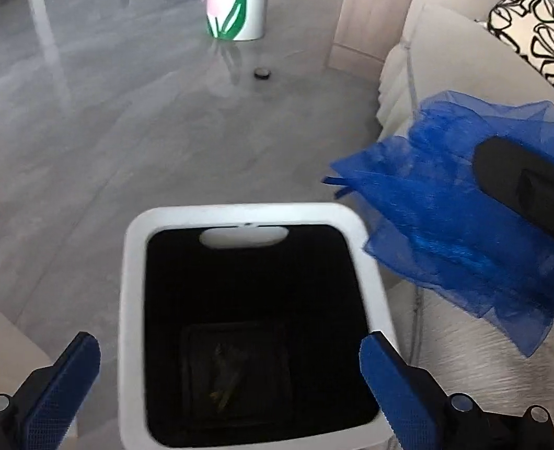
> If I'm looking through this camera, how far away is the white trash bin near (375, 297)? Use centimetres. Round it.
It's about 25 centimetres away.
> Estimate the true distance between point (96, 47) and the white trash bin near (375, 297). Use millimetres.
1318 millimetres
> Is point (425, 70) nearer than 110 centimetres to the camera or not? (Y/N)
Y
